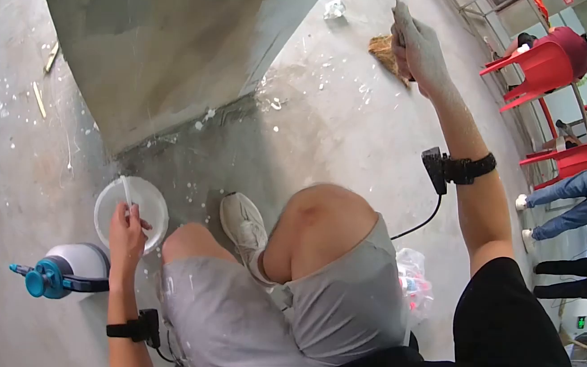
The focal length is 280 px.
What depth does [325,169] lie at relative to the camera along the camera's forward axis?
3.100 ft

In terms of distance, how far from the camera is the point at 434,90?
311mm

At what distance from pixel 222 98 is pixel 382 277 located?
2.237ft

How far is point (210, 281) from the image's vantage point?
422 millimetres

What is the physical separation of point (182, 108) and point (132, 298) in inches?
19.24

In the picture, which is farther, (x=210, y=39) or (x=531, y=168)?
(x=531, y=168)

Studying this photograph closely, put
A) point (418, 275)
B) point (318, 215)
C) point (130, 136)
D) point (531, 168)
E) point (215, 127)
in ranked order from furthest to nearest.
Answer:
1. point (531, 168)
2. point (418, 275)
3. point (215, 127)
4. point (130, 136)
5. point (318, 215)

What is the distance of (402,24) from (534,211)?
3014 millimetres

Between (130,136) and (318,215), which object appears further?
(130,136)

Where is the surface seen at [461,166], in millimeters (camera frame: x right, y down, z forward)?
(230, -23, 326)

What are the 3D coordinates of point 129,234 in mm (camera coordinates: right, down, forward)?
(-274, 85, 397)

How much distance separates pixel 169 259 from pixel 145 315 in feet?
0.376

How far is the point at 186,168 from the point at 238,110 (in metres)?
0.253

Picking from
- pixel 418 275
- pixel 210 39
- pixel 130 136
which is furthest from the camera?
pixel 418 275

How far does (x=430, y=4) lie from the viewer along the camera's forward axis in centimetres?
180.5

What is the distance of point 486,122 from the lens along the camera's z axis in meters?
1.790

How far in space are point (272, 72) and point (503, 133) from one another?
7.055 feet

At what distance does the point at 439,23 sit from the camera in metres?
1.746

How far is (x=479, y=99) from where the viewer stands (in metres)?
1.792

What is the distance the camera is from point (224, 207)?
28.75 inches

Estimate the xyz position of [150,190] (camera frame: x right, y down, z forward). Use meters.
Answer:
(-0.342, 0.016, 0.592)

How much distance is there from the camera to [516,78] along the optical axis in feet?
7.761

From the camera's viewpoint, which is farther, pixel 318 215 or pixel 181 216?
pixel 181 216
